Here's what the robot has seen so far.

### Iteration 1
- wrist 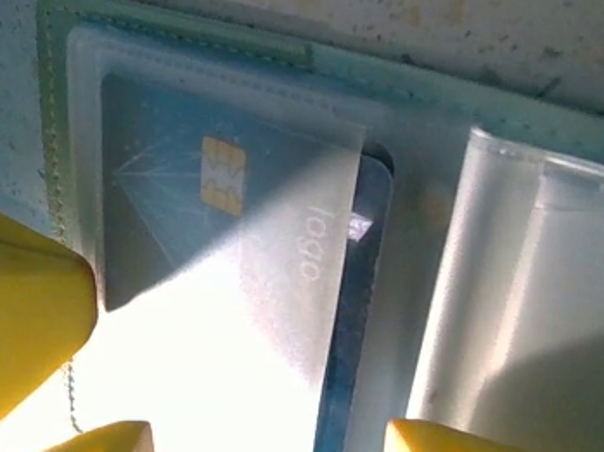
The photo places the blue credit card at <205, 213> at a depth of 11.5 cm.

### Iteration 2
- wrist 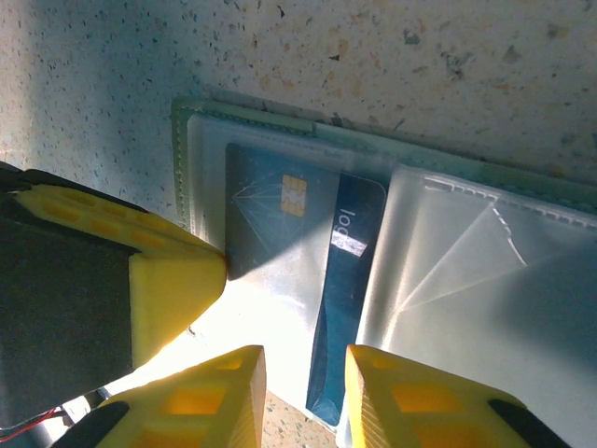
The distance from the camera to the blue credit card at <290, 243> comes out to 11.4 cm.
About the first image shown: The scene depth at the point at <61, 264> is 11.9 cm.
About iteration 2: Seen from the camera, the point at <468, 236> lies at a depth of 8.2 cm.
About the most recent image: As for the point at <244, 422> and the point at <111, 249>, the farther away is the point at <111, 249>.
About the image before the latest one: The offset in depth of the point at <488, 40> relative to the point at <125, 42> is -3.5 cm.
